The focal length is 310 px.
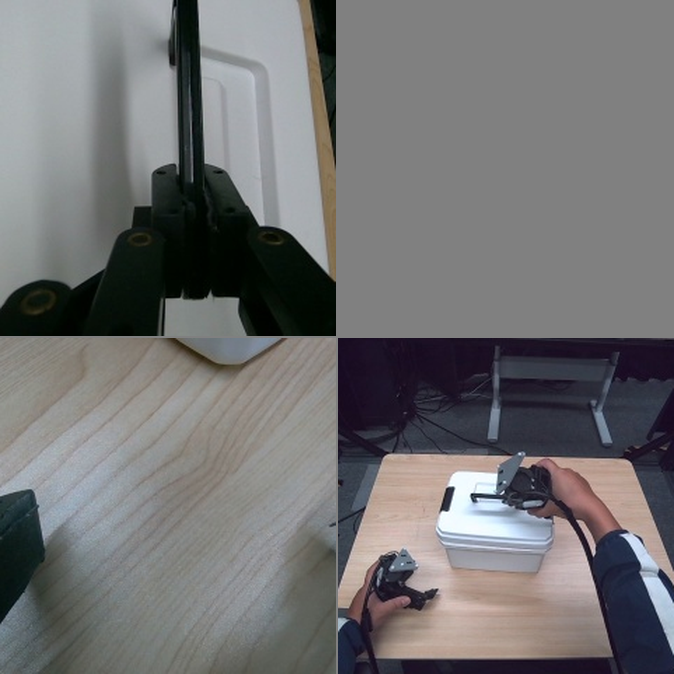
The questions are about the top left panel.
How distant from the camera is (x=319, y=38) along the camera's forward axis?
1472 mm

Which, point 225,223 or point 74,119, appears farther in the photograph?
point 74,119

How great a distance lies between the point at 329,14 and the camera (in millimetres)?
1454

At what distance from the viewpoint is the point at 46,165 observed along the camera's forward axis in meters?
0.236

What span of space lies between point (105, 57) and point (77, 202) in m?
0.126

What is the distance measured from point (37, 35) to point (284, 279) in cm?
26.8

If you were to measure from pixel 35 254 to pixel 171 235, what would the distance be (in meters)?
0.184

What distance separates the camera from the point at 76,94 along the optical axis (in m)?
0.250

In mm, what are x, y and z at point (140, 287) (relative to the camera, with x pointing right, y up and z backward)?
(-5, -22, -57)

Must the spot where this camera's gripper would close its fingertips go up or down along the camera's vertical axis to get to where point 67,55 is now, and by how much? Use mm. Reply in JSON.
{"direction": "up", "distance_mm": 102}

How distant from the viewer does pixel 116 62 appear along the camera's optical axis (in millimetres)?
265

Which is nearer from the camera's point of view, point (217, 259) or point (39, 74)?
point (217, 259)

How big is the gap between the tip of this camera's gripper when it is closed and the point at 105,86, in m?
0.175

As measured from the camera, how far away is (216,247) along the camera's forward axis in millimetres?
79

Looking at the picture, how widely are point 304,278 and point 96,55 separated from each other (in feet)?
0.822

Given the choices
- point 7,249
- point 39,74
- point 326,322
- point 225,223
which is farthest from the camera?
point 39,74

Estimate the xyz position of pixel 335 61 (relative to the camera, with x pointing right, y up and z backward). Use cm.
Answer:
(82.2, 52.8, -150.6)

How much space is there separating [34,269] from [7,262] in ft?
0.065

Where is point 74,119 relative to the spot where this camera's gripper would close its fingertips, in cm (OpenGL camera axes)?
(-8.3, 4.6, -13.4)

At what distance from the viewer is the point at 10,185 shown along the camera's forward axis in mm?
228

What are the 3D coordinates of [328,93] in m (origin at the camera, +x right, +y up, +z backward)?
(0.759, 0.356, -1.453)

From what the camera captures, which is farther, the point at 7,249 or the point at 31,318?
the point at 7,249

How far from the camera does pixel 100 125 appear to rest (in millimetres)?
251

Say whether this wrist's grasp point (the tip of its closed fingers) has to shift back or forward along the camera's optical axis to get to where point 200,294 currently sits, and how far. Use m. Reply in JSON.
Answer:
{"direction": "back", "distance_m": 0.026}

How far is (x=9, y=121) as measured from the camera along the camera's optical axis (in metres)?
0.233

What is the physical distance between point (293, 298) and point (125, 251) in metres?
0.035

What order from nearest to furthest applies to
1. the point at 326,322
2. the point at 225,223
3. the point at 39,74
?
1. the point at 326,322
2. the point at 225,223
3. the point at 39,74
